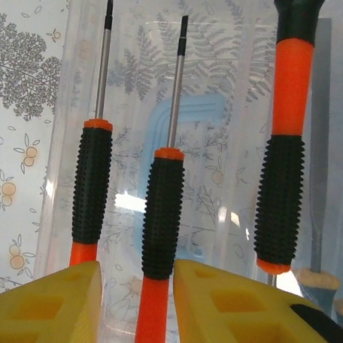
Operator: From the gripper's perspective, how far above or below its aim is the thick screwdriver located at (284, 169)?
Robot: Approximately 2.9 cm up.
Operator: Distance and direction, both horizontal and vertical, from the gripper's aim to the outer slim screwdriver located at (91, 185)?
Robot: Correction is 1.7 cm to the left and 1.8 cm up.
Operator: By how much, and which way, is the thick screwdriver located at (284, 169) off to the side of the gripper?
Robot: Estimate: 4.8 cm to the right.
Operator: How far must the end effector move forward until its tips are level with the thick screwdriver located at (284, 169)?
Robot: 1.6 cm.
Operator: How much does the wrist need to advance for the fingertips to be even with the outer slim screwdriver located at (91, 185)?
Robot: About 2.5 cm, forward only.
